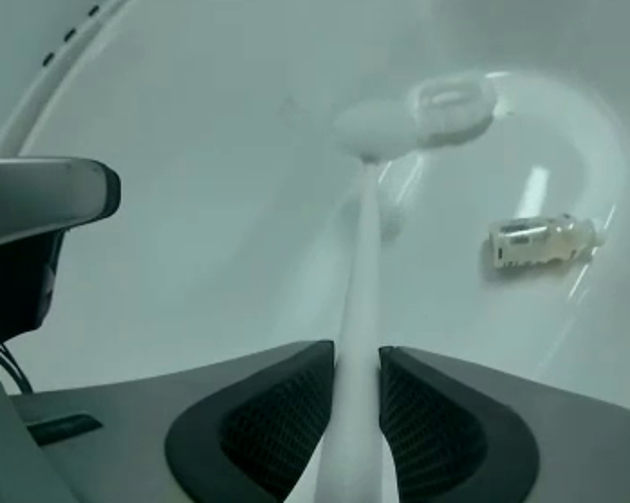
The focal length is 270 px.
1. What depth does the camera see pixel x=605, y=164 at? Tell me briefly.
The camera sees pixel x=605, y=164 at a depth of 28.1cm.
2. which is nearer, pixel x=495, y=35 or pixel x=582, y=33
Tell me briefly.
Comparing how far pixel x=495, y=35 and pixel x=582, y=33 are from the camera, the nearer is pixel x=582, y=33.
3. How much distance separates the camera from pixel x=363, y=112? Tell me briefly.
Pixel x=363, y=112 has a depth from the camera of 26.0cm.
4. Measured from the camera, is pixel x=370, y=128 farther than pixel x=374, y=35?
Nope.
